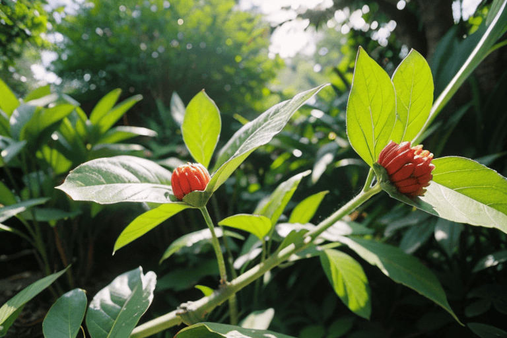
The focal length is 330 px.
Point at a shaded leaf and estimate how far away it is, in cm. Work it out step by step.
Position in the image: (348, 281)
Edge pixels: (328, 249), (369, 317)
Apparent size = sqrt((369 - 328)**2 + (317 - 249)**2) = 79 px
Actual size ~ 6.6 cm
Distance = focal length * actual size / apparent size = 330 * 6.6 / 79 = 27.6 cm
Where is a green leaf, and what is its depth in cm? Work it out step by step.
Position in the image: (401, 269)
Edge pixels: (342, 237), (460, 323)
Apparent size = sqrt((460 - 342)**2 + (323 - 237)**2) = 146 px
Actual size ~ 11.2 cm
Distance = focal length * actual size / apparent size = 330 * 11.2 / 146 = 25.3 cm
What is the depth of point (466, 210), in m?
0.170
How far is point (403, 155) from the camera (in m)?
0.172
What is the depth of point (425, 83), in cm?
19.3
